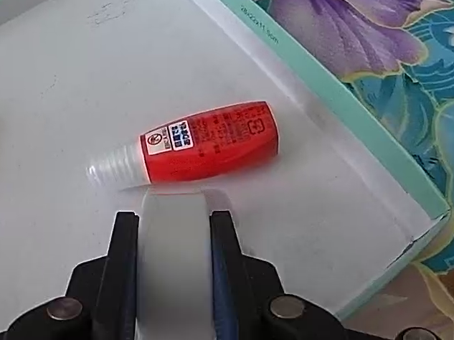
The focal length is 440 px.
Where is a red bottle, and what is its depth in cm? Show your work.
Position in the image: (206, 140)
Edge pixels: (86, 173), (278, 128)
Size in pixels = √((278 − 86)² + (173 − 128)²) = 197 px
Actual size ≈ 7.6 cm
Distance = focal length × actual size / size in pixels = 440 × 7.6 / 197 = 17.0 cm
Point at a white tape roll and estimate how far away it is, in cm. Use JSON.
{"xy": [173, 280], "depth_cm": 10.4}
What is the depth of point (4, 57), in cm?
23.4
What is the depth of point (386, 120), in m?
0.180
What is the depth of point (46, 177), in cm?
18.9
